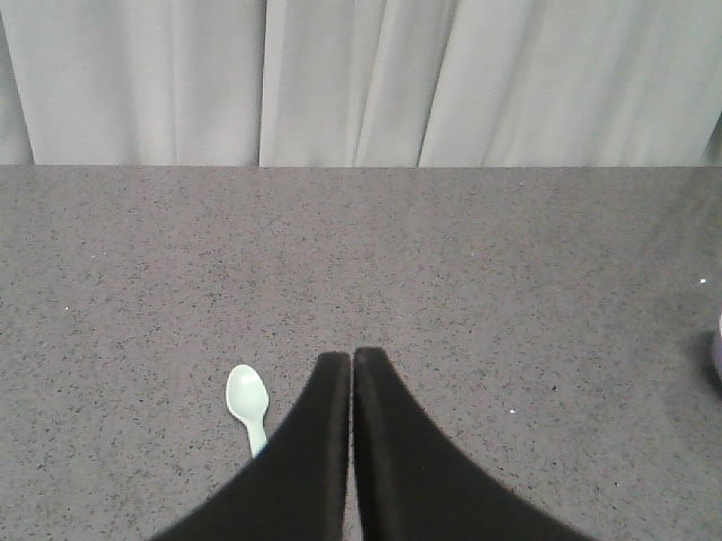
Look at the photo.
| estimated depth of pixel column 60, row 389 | 46 centimetres |
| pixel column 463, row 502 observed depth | 7 centimetres |
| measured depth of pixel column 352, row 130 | 77 centimetres |
